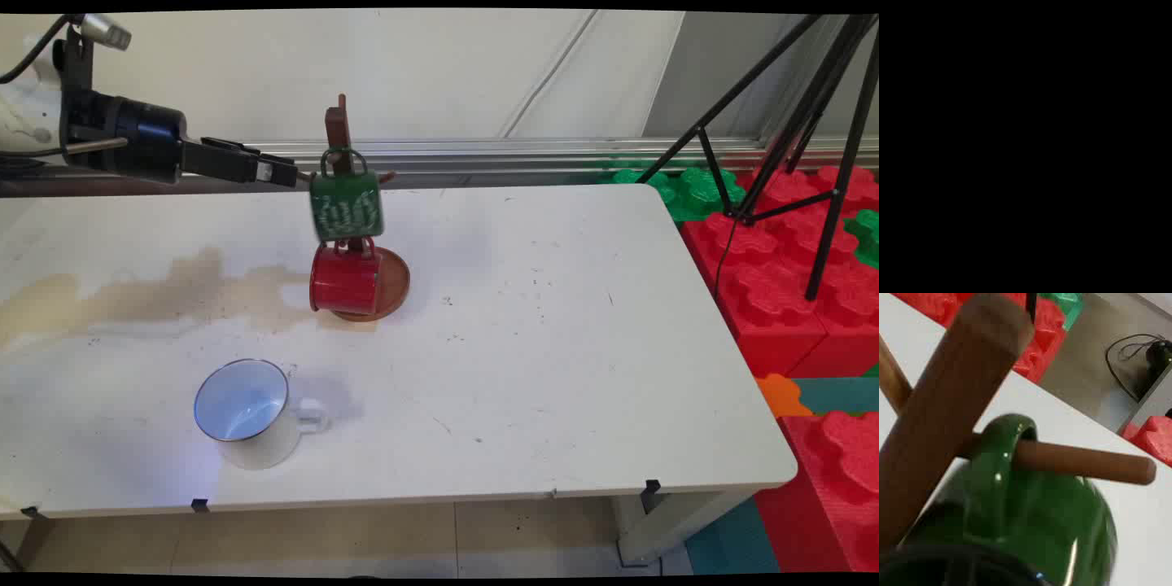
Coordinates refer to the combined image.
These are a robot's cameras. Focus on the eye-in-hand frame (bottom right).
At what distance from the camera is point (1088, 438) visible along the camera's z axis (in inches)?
32.24

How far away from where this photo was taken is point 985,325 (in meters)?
0.198

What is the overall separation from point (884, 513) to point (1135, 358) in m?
2.115

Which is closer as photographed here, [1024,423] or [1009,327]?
[1009,327]

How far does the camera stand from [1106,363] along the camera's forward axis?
2.156 metres

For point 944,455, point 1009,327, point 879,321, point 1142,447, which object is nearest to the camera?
point 1009,327

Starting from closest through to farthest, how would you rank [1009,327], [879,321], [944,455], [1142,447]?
1. [1009,327]
2. [944,455]
3. [879,321]
4. [1142,447]

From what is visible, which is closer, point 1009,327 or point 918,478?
point 1009,327

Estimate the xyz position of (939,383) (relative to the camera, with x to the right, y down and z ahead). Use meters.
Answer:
(-0.026, -0.017, 0.209)

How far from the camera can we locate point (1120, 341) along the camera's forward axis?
2.321 metres

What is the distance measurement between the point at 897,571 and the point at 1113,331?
2.232 meters

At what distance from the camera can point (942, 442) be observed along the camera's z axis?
0.220 m

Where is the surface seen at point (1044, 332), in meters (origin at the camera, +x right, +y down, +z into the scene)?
(0.031, -0.169, 1.102)

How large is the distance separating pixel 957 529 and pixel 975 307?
0.069 metres

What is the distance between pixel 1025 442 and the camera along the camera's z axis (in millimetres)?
224

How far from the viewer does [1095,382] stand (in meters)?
2.034

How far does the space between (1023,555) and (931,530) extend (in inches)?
1.34

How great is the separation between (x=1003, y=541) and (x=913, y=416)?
4.8cm

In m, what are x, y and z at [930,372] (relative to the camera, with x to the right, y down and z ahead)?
(-0.029, -0.020, 0.210)

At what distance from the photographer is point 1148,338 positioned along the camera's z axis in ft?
8.088

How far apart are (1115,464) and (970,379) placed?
2.03 inches

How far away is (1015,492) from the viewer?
233mm

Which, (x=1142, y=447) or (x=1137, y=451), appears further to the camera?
(x=1142, y=447)
